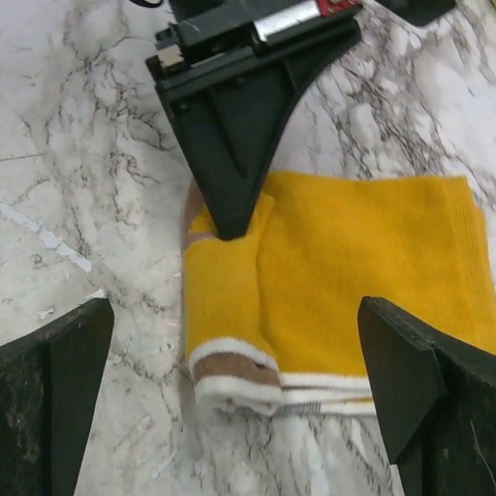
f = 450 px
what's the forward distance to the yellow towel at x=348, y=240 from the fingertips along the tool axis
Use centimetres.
8.7 cm
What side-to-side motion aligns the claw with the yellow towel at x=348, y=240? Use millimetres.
60 mm to the right
